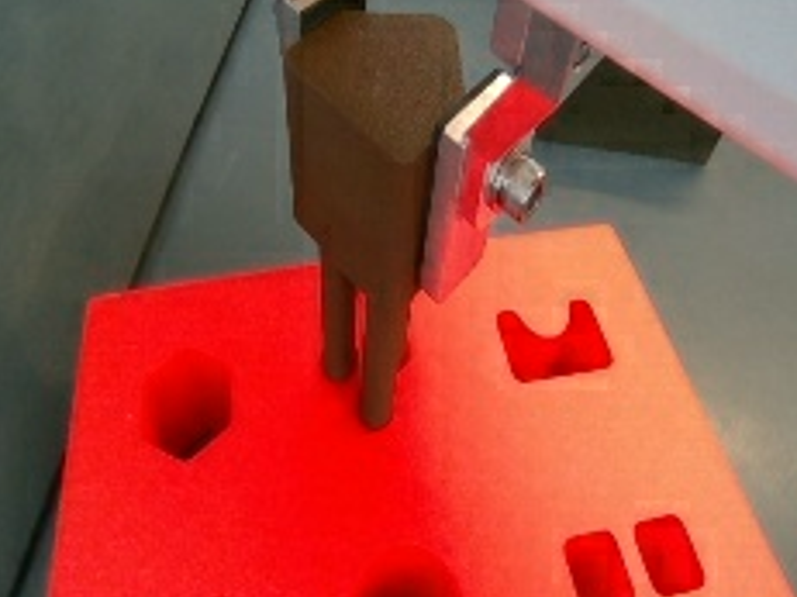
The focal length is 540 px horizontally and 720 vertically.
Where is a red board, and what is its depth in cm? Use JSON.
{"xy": [577, 543], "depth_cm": 18.0}
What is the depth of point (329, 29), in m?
0.13
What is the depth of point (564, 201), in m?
0.33
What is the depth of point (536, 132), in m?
0.35
